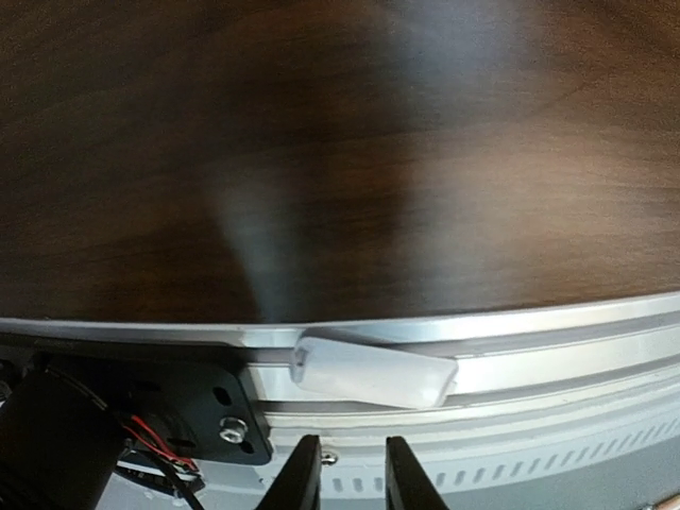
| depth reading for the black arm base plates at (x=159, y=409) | 13.6 cm |
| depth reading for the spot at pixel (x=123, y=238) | 10.8 cm |
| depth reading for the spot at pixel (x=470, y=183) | 9.7 cm |
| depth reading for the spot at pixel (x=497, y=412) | 13.9 cm |
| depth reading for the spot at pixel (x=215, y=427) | 13.9 cm |
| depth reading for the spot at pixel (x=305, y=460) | 7.7 cm |
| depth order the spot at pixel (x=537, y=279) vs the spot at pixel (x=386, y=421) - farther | the spot at pixel (x=386, y=421) |
